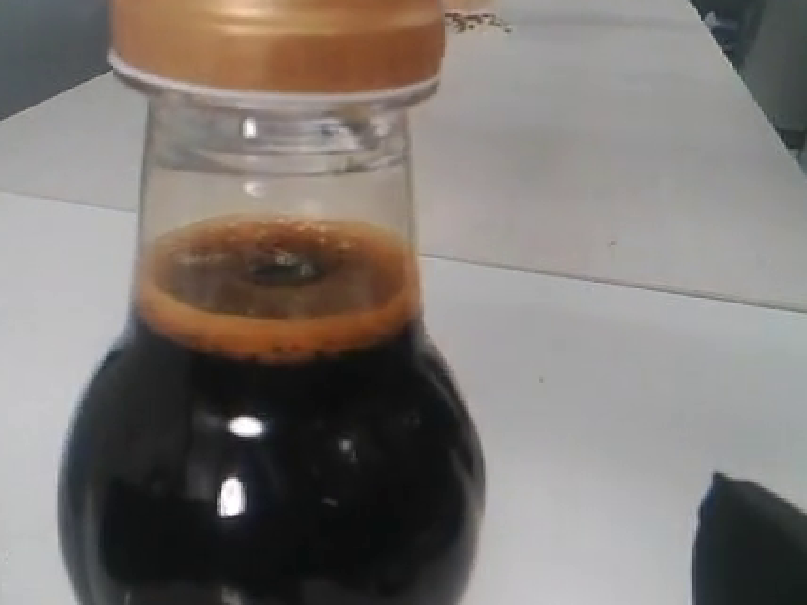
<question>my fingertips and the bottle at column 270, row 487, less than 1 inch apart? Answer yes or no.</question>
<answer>yes</answer>
